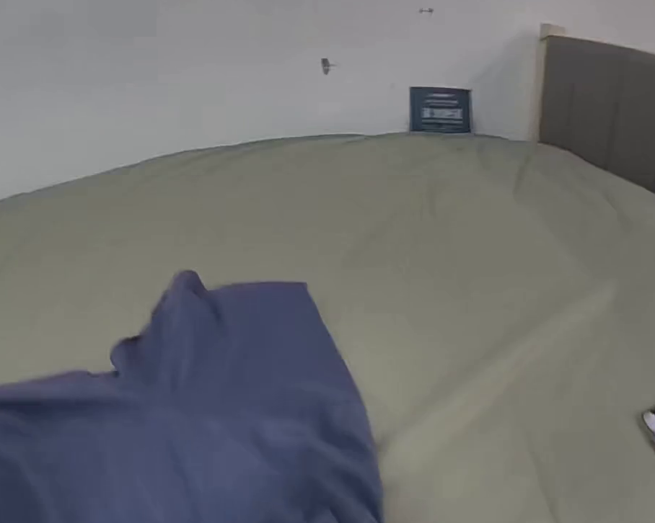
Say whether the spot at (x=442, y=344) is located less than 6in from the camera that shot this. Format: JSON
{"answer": false}
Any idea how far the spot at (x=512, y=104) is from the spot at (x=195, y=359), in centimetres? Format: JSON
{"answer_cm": 115.5}
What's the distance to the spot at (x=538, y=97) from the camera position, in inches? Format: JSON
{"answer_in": 40.4}
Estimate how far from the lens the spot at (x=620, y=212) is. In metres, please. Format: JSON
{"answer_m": 0.576}
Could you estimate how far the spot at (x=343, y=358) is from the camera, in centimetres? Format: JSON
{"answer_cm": 31.9}
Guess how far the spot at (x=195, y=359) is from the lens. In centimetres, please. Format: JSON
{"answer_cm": 31.1}
